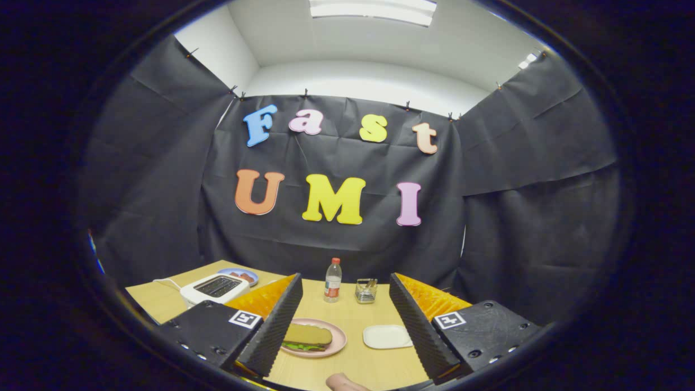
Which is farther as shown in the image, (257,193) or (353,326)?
(257,193)

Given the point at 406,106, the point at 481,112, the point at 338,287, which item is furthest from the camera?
the point at 406,106

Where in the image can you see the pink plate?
[338, 342]

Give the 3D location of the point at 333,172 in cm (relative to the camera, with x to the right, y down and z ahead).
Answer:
(-8.5, -15.8, 110.7)

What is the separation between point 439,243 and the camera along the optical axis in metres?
1.041

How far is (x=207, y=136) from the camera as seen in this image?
911mm

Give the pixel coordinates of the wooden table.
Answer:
(348, 367)

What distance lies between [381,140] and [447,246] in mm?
933

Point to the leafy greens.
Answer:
[301, 346]

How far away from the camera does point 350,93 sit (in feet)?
4.051

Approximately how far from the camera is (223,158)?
0.984 m

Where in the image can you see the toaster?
(213, 288)

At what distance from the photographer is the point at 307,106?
1.173 meters

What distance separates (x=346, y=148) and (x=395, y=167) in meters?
0.353

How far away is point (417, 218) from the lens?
108.3 centimetres

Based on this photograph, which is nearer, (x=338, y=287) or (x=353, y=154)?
(x=338, y=287)

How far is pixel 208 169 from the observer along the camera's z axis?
0.931 metres

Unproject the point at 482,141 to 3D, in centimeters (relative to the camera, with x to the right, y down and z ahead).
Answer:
(91.4, -42.8, 92.6)

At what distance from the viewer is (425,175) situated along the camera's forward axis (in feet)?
3.672

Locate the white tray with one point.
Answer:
(387, 336)

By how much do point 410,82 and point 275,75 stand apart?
1.316 meters

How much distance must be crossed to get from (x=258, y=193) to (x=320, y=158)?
0.464 meters
